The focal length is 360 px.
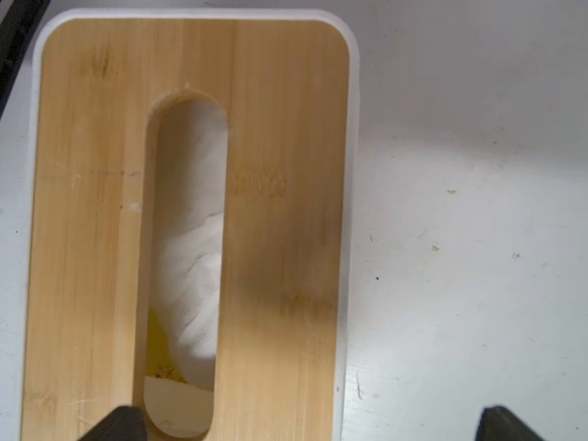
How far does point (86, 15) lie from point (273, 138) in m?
0.082

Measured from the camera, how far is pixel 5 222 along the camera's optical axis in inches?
9.46

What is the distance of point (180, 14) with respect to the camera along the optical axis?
0.130 meters

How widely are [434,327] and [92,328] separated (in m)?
0.183

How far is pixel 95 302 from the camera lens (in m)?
0.133

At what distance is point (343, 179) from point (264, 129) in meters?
0.032

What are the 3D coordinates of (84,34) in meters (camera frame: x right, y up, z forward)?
(-0.077, 0.064, 0.134)

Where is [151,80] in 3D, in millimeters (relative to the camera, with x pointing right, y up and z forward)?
(-51, 47, 131)

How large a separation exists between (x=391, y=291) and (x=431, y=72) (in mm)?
123

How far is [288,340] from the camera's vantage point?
0.410ft

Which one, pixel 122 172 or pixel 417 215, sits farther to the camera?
pixel 417 215

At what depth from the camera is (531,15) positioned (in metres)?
0.199

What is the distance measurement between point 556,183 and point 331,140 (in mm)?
161

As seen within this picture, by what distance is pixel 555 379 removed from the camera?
0.212 meters

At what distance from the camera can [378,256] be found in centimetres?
21.7

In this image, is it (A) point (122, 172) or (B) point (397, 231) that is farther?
(B) point (397, 231)

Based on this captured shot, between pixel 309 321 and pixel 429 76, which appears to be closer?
pixel 309 321

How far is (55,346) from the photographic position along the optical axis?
134 mm

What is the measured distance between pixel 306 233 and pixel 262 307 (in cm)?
2.9

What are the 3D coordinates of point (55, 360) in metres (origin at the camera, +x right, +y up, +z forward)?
(-0.088, -0.048, 0.134)

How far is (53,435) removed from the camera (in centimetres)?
13.4
